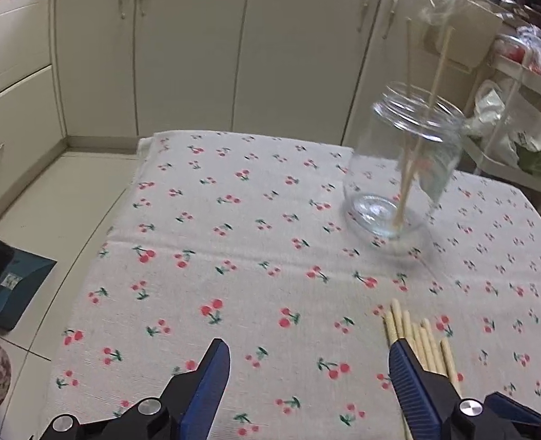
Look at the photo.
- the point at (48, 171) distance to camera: 106cm.
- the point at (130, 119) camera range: 108cm.
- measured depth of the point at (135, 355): 16cm.
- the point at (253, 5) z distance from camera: 79cm.
